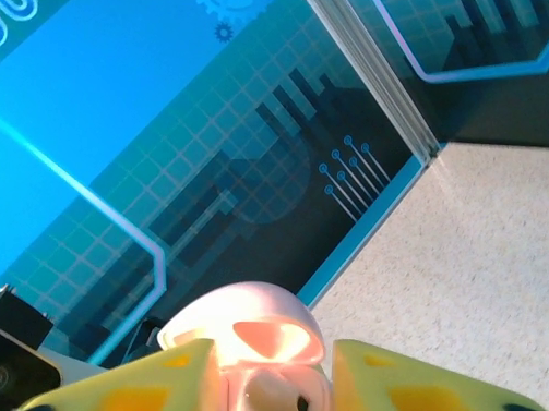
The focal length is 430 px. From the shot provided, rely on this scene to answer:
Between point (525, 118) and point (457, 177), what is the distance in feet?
0.464

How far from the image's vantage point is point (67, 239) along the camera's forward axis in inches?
24.81

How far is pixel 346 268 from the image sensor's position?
2.519 feet

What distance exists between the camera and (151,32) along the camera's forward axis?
0.630 metres

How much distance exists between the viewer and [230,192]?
72.9 cm

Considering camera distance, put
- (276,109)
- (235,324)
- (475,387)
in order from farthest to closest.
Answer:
1. (276,109)
2. (235,324)
3. (475,387)

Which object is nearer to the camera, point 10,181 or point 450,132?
point 10,181

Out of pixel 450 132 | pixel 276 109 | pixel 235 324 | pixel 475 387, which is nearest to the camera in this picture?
pixel 475 387

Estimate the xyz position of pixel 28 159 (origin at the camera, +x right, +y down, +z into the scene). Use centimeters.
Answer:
(-34.4, -6.4, 59.0)

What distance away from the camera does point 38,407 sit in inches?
2.47

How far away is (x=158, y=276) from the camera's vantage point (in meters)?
0.701

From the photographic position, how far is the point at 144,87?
640mm

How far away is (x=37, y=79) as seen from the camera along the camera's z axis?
57.7cm

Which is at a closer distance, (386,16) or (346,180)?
(386,16)

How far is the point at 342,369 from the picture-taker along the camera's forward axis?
3.18 inches

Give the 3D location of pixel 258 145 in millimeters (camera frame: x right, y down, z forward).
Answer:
(-28, -103, 736)

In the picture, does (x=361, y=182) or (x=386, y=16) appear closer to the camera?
(x=386, y=16)

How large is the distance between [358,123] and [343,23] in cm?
18.3

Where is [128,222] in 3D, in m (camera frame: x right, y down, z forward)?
(-0.229, 0.027, 0.665)

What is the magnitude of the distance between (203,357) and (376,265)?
67.4 centimetres

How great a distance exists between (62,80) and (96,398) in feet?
2.050

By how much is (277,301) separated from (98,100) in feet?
1.950

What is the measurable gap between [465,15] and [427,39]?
8.8 centimetres
